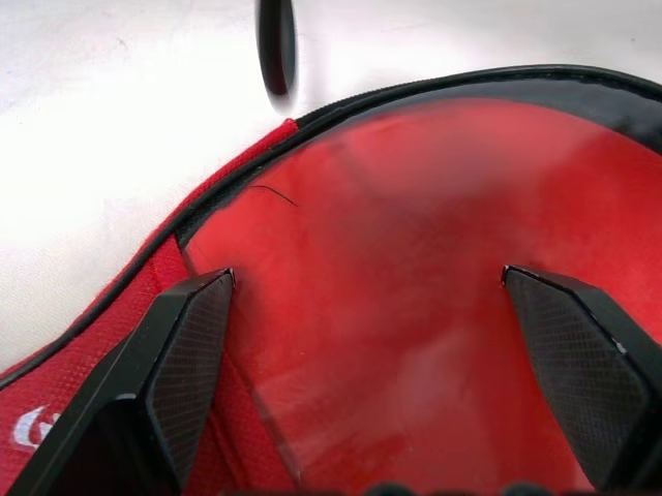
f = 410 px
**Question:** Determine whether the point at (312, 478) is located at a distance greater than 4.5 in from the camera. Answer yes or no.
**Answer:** no

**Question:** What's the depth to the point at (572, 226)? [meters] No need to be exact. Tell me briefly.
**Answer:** Relative to the camera, the point at (572, 226) sits at a depth of 0.11 m.

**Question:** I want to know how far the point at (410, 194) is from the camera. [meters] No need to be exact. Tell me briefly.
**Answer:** The point at (410, 194) is at a depth of 0.11 m.

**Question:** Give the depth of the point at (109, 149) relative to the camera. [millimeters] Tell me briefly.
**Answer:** The point at (109, 149) appears at a camera distance of 150 mm.

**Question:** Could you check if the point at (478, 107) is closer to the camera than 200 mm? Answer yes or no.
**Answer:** yes

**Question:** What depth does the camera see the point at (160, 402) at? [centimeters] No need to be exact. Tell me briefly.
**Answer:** Looking through the camera, the point at (160, 402) is about 6 cm away.

